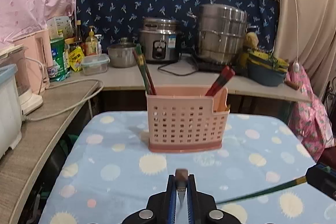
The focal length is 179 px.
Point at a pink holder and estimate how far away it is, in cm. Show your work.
Location: (186, 125)
Opposite edges: (147, 119), (227, 119)
Apparent span = 227 − 147 = 80 px
Actual span ≈ 18.3 cm
Depth = focal length × actual span ÷ apparent span = 179 × 18.3 ÷ 80 = 40.9 cm
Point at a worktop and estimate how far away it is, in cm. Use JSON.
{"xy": [111, 177], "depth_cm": 34.9}
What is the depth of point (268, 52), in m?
1.060
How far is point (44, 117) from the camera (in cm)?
39.2
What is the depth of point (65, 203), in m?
0.278
